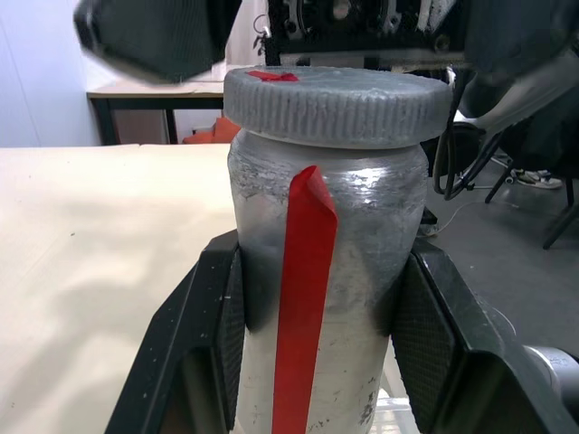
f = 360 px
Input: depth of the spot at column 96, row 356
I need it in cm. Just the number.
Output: 26.9
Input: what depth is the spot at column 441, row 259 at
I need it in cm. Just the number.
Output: 7.6
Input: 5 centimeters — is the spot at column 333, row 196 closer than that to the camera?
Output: no
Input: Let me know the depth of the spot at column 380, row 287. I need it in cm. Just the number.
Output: 7.5
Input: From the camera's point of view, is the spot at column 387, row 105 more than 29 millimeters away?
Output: yes
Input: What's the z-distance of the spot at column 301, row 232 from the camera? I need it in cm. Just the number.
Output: 6.6
